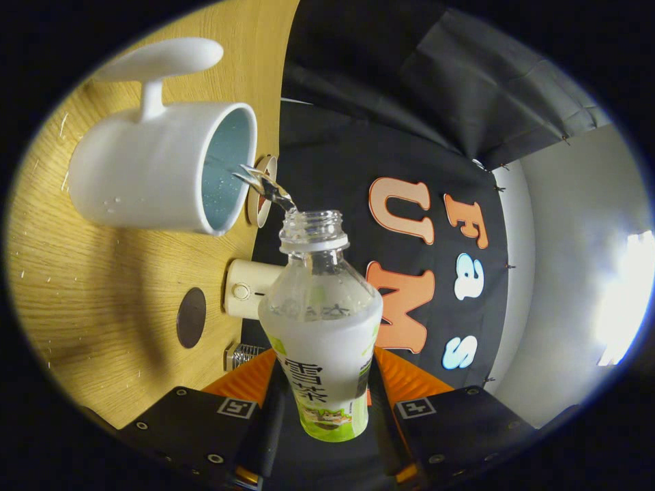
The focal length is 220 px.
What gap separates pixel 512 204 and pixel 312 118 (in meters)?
1.716

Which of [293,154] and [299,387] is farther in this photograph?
[293,154]

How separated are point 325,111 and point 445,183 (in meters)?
0.734

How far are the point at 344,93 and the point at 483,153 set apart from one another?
1029 millimetres

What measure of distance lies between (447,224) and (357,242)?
1.586 ft

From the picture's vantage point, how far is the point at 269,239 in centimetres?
68.9

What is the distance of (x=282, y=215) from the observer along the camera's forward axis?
721 millimetres

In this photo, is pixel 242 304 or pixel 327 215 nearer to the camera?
pixel 327 215

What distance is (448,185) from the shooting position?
3.329 ft

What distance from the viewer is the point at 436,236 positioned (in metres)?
0.873

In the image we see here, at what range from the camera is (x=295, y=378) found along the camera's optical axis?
0.317 ft

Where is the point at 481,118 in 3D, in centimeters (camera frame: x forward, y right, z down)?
(81.1, 84.8, -82.3)

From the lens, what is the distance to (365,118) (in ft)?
3.045

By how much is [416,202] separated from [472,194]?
52.3cm

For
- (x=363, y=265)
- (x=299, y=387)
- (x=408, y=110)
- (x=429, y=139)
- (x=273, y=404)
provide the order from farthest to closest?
(x=429, y=139)
(x=408, y=110)
(x=363, y=265)
(x=299, y=387)
(x=273, y=404)

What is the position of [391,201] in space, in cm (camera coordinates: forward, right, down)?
(86.0, 25.6, -20.5)

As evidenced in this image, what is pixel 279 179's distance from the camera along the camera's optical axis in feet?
2.539

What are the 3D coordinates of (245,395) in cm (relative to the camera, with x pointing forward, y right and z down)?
(7.5, -3.8, 7.9)

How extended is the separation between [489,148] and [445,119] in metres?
0.471

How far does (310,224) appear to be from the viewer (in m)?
0.092

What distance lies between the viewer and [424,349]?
2.365 feet

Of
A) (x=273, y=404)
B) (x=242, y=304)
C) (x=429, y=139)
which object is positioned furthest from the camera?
(x=429, y=139)

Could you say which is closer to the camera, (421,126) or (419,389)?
(419,389)
